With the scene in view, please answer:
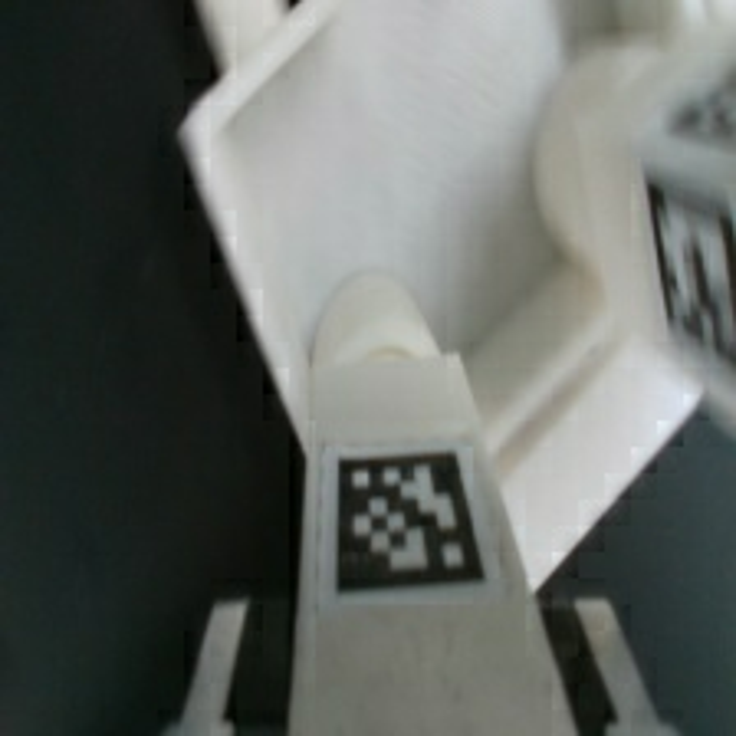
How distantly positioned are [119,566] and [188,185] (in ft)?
0.207

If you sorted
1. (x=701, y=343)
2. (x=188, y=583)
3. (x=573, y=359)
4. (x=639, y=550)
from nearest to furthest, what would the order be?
(x=701, y=343) < (x=573, y=359) < (x=188, y=583) < (x=639, y=550)

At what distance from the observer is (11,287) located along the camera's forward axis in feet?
0.415

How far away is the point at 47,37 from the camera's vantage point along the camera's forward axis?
0.118 metres

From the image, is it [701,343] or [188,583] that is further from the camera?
[188,583]

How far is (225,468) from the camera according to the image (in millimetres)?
144

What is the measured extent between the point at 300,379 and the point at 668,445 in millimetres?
120

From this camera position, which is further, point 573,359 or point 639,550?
point 639,550

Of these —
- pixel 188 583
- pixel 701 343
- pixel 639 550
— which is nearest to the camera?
pixel 701 343

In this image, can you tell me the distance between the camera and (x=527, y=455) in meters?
0.127

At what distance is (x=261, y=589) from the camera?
0.152 metres

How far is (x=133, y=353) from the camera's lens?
0.440 ft

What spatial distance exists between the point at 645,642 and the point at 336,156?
140mm

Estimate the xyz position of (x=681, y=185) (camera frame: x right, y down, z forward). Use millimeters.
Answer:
(51, -17, 87)

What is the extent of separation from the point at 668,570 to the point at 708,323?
10.5 cm

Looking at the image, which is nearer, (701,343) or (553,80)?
(701,343)

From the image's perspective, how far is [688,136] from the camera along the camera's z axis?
87 mm

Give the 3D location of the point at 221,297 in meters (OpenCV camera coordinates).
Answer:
(-0.039, -0.009, 0.135)

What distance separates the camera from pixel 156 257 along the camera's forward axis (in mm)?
131

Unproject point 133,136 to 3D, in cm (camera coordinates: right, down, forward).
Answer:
(-5.8, -3.0, 12.5)

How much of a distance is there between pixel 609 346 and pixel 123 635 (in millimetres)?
138

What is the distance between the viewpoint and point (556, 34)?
136mm

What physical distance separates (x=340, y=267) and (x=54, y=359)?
0.073 meters
